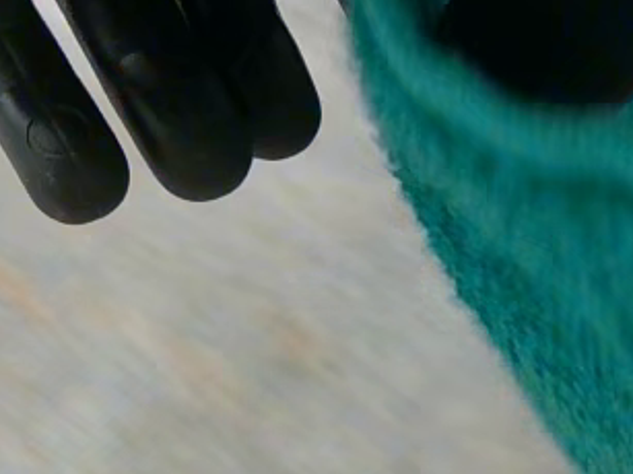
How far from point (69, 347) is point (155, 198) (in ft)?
0.389

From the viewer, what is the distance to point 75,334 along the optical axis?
55.7 cm

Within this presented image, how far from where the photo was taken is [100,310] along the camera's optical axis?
55.8cm

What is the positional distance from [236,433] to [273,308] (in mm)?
86

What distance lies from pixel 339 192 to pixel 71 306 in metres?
0.202

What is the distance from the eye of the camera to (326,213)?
55.4 centimetres

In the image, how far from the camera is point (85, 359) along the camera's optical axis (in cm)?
55.3

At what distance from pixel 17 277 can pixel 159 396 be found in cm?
13.5

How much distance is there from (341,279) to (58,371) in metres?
0.204

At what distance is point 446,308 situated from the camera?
534mm

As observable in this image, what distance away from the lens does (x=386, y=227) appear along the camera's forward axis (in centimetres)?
54.8

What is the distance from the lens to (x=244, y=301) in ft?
1.801

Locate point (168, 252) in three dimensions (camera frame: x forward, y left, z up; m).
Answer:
(0.560, 0.103, -0.011)

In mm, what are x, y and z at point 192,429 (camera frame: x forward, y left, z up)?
(538, 82, -127)

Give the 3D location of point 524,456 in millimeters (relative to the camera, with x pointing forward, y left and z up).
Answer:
(513, -130, -137)

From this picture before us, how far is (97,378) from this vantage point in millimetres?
550

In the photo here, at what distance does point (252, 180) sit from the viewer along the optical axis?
56.4 centimetres
